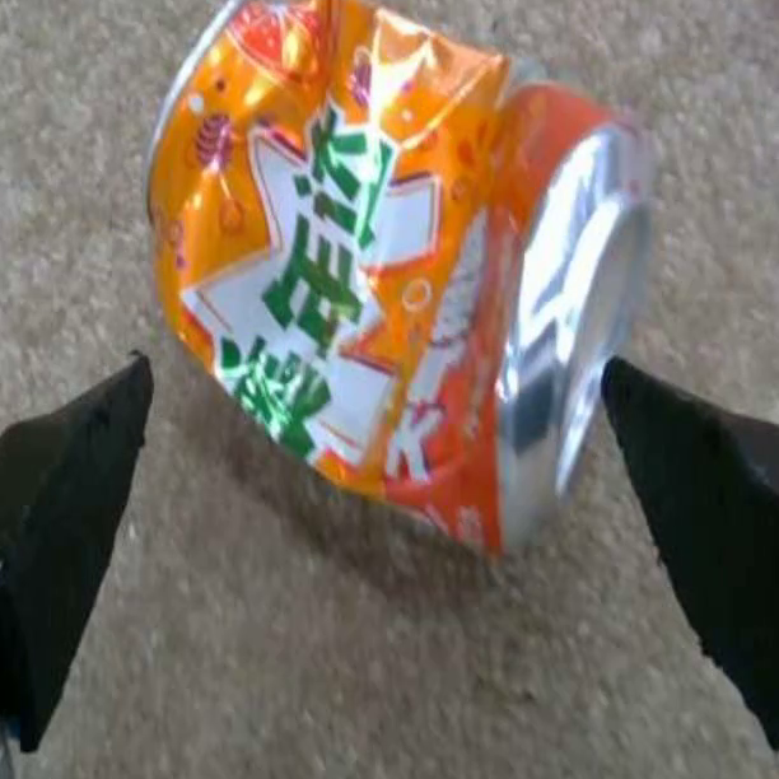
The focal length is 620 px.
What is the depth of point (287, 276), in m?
0.131
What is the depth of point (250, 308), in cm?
13.2
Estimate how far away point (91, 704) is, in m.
0.147
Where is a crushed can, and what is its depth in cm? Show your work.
Location: (391, 265)
Edges: (149, 165), (615, 353)
Span in the image = √((615 - 149)² + (353 - 165)²) = 502 px
Physical span ≈ 10.8 cm
Depth = focal length × physical span / span in the image = 620 × 10.8 / 502 = 13.3 cm
